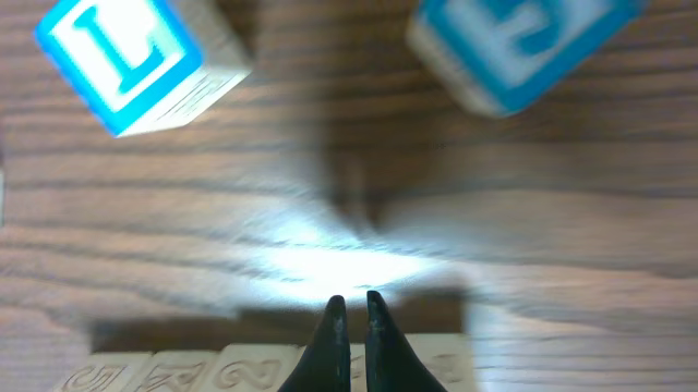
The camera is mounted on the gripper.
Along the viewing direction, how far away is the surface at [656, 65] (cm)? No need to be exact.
9 centimeters.

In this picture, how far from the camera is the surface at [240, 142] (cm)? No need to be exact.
11 centimeters.

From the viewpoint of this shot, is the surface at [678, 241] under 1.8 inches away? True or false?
False.

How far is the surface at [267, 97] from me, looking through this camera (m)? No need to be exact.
0.11 meters.

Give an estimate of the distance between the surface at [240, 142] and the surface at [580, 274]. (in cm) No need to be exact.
12 centimeters.

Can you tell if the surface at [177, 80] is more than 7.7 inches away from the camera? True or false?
False.

